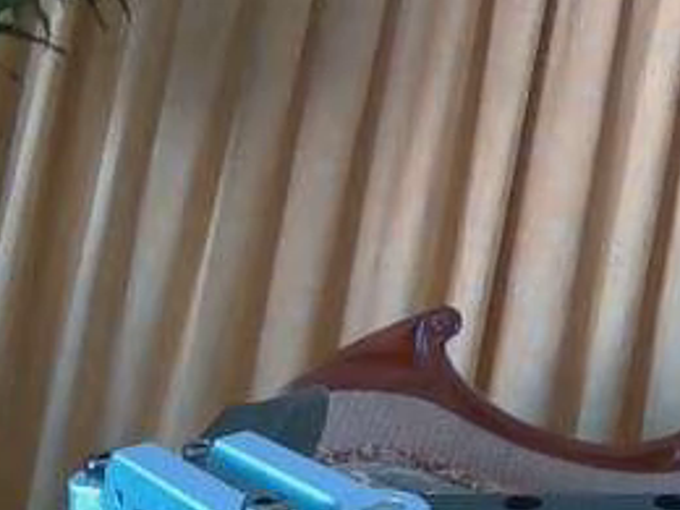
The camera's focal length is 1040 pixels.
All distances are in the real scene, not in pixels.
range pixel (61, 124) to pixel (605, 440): 1.4 m
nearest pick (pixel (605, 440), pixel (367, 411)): pixel (367, 411)
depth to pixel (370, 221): 2.4 m
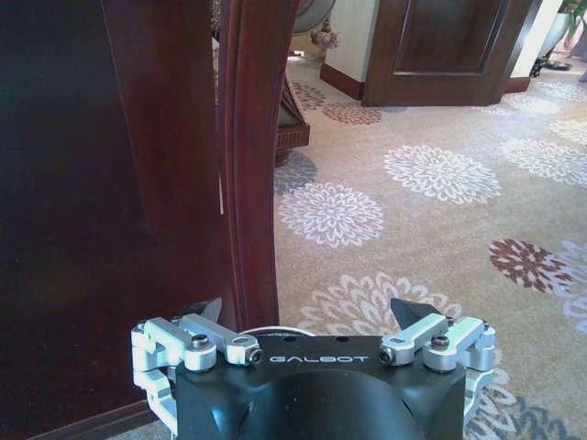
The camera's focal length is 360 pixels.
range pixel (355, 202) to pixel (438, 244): 0.3 m
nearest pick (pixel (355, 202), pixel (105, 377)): pixel (105, 377)
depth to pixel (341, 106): 1.9 m
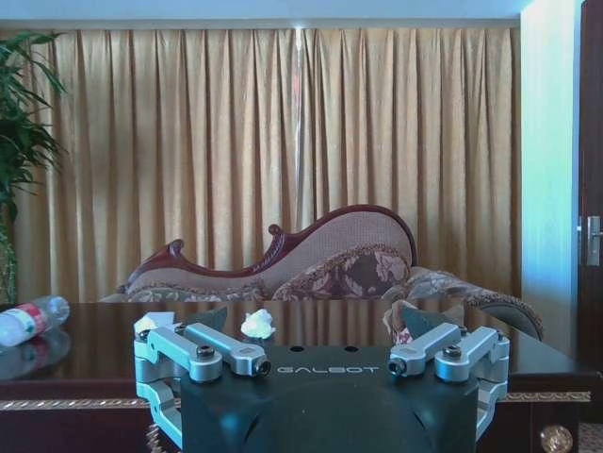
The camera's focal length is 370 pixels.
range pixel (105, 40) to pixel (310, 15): 1.5 m
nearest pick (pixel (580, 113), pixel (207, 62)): pixel (580, 113)
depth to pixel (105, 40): 2.6 m
